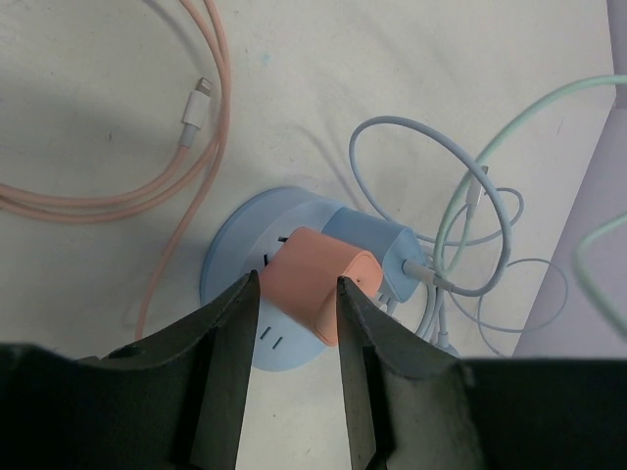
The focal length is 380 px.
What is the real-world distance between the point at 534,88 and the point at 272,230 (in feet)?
1.27

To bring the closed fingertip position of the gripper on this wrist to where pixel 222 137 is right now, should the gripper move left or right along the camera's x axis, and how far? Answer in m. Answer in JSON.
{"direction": "left", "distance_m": 0.036}

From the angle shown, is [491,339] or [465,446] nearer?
[465,446]

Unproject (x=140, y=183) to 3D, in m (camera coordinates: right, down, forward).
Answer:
(-0.072, -0.023, 0.161)

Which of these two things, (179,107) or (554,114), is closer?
(179,107)

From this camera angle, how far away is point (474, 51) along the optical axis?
312mm

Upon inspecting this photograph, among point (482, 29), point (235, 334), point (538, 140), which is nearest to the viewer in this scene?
point (235, 334)

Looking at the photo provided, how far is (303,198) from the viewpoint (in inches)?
7.95

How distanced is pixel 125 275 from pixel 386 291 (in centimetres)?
12.3

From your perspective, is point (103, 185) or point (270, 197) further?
point (270, 197)

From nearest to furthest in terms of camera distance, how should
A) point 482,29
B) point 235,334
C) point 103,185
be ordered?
1. point 235,334
2. point 103,185
3. point 482,29

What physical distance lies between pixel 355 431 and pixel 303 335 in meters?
0.14

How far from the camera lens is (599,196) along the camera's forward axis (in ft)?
2.42

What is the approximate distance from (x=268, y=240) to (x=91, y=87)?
0.10 meters

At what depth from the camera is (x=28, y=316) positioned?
146 mm

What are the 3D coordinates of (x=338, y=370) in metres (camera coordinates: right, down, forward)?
(0.021, 0.108, 0.311)

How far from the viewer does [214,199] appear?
18.7 cm

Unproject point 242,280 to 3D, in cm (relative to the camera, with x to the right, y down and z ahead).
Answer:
(-2.5, 1.5, 13.6)

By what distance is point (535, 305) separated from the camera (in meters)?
0.77

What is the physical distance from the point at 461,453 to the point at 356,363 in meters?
0.05

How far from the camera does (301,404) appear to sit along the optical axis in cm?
28.8

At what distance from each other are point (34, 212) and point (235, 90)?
97mm

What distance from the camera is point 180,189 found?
6.85 inches

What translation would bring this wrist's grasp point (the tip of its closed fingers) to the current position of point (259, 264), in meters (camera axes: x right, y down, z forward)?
(-0.020, -0.004, 0.037)

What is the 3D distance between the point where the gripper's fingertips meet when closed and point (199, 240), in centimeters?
6.5

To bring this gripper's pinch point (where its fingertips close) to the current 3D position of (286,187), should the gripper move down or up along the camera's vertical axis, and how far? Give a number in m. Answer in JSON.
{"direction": "up", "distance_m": 0.046}

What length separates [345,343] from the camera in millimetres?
110
